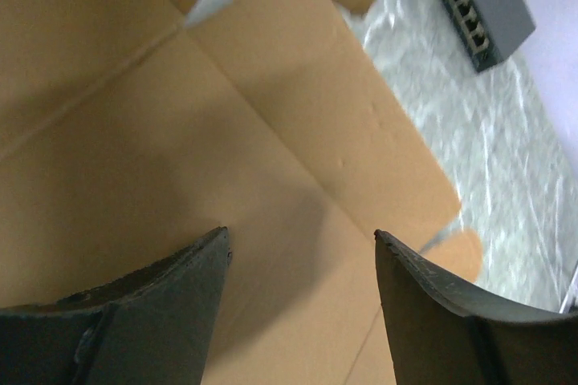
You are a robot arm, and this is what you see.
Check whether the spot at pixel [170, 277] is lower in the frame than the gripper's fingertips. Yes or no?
yes
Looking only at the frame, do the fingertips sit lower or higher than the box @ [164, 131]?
lower
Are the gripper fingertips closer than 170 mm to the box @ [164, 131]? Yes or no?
yes
